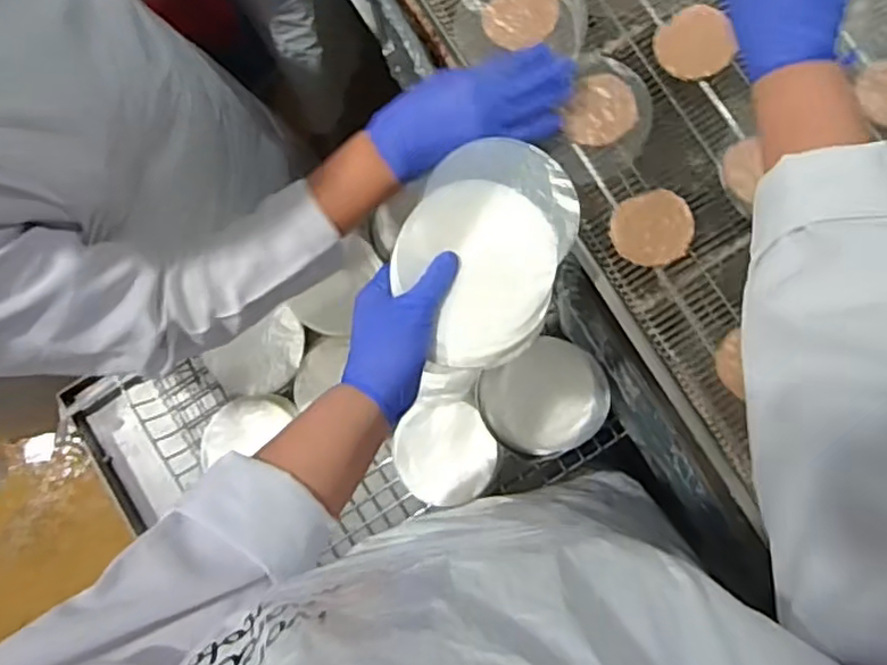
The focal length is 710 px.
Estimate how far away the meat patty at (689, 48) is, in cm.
63.9
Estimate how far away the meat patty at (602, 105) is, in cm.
63.9
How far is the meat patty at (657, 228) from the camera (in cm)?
62.1
